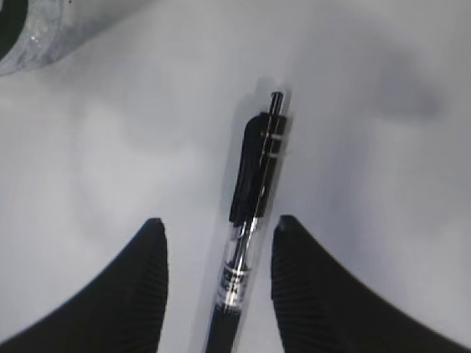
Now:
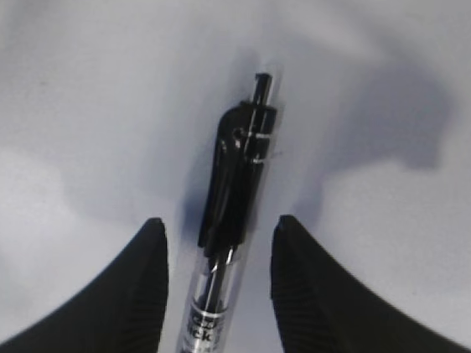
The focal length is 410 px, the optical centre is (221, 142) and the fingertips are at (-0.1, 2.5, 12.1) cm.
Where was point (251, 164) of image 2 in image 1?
[267, 157]
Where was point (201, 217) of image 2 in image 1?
[232, 199]
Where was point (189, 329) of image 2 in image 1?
[222, 284]
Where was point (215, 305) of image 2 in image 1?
[242, 264]
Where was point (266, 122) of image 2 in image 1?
[278, 127]
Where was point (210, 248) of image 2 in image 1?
[238, 221]
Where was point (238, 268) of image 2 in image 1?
[260, 240]
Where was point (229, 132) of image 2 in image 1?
[251, 133]
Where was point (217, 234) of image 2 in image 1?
[243, 210]
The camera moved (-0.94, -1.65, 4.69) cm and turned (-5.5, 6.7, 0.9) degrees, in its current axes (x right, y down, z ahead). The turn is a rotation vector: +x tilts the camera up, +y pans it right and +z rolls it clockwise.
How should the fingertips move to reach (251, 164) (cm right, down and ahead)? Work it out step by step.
In image 1: (267, 157)
Lens distortion: small
Corrected for the turn = (267, 157) rotated by (5.5, -6.7, -0.9) degrees = (219, 117)
Shift in y = 117 − 164 = -47 px
Pixels from centre = 117 − 142 = -25 px
Depth = (focal length × move down − pixels from centre × move ahead) / shift = (410 × (-1.65) − (-25) × 4.69) / (-47) = (-676.5 − (-117.25)) / (-47) = -559.25 / (-47) = 11.9 cm
Right of the camera = (x − centre x) × depth / focal length = (251 − 221) × 11.9 / 410 = 0.9 cm
Down from the camera = (y − centre y) × depth / focal length = (164 − 142) × 11.9 / 410 = 0.6 cm
From the fingertips = (right, down, depth) − fingertips = (0.9, 0.6, 11.9) − (-0.1, 2.5, 12.1) = (1.0, -1.9, -0.2) cm
Between the fingers? no
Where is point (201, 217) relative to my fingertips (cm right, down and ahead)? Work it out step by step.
In image 1: (232, 199)
Lens distortion: small
Corrected for the turn = (232, 199) rotated by (5.5, -6.7, -0.9) degrees = (185, 160)
Shift in y = 160 − 217 = -57 px
Pixels from centre = 160 − 142 = 18 px
Depth = (focal length × move down − pixels from centre × move ahead) / shift = (410 × (-1.65) − 18 × 4.69) / (-57) = (-676.5 − 84.42) / (-57) = -760.92 / (-57) = 13.3 cm
Right of the camera = (x − centre x) × depth / focal length = (201 − 221) × 13.3 / 410 = -0.6 cm
Down from the camera = (y − centre y) × depth / focal length = (217 − 142) × 13.3 / 410 = 2.4 cm
From the fingertips = (right, down, depth) − fingertips = (-0.6, 2.4, 13.3) − (-0.1, 2.5, 12.1) = (-0.5, -0.1, 1.2) cm
Between the fingers? maybe
